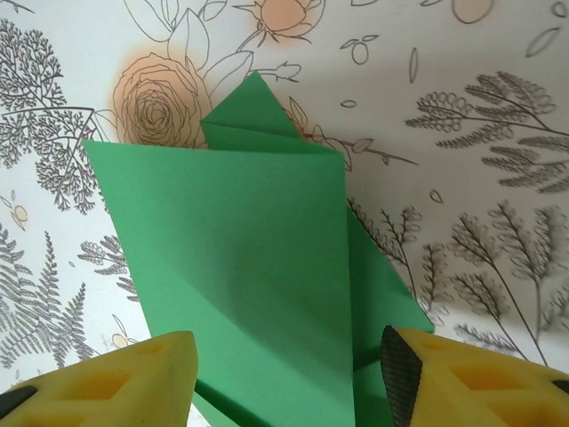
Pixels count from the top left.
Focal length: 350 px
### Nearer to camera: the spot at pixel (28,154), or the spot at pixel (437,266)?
the spot at pixel (437,266)

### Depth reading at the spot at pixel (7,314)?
18.0 cm

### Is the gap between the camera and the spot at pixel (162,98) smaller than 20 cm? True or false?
true

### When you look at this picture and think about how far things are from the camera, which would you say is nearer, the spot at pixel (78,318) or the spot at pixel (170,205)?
the spot at pixel (170,205)

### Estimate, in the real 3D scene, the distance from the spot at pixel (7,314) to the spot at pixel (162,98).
15.2 cm

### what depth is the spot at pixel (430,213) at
9.9 cm

